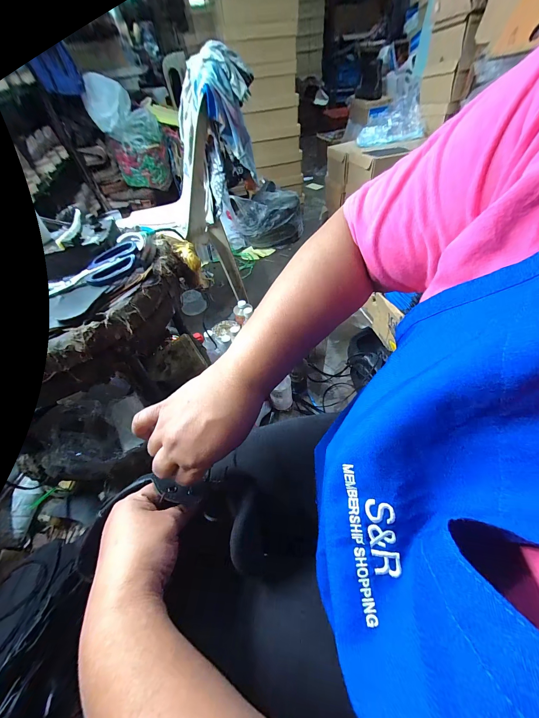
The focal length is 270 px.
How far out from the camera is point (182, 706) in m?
0.134

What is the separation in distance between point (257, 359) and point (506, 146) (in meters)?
0.202

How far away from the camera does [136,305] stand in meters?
0.356

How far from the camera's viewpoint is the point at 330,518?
0.170 metres

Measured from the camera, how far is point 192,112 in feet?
2.279

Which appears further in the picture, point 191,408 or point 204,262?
point 204,262

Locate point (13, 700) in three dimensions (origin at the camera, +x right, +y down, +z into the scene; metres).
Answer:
(-0.350, 0.467, 0.365)

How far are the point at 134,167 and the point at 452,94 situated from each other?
1.395 metres

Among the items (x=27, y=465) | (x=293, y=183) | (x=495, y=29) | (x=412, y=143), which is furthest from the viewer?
(x=293, y=183)

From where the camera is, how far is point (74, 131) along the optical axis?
122.2 centimetres

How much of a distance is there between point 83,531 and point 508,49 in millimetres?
1594

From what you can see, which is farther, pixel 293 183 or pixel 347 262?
pixel 293 183

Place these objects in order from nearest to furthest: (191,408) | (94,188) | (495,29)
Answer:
1. (191,408)
2. (495,29)
3. (94,188)

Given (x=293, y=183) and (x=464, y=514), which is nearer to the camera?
(x=464, y=514)

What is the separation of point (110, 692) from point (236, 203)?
161.2cm

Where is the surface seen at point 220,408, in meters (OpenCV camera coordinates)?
(-0.042, 0.042, 0.230)

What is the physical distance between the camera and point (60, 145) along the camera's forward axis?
45.17 inches

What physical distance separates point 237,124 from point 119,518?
87.6 cm

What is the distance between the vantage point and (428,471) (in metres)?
0.150

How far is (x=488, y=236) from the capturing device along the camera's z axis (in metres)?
0.148

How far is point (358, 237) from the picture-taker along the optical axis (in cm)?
24.5

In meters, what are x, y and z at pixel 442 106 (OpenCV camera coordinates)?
(0.610, -0.894, 0.943)

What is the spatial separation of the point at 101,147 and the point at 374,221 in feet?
5.582
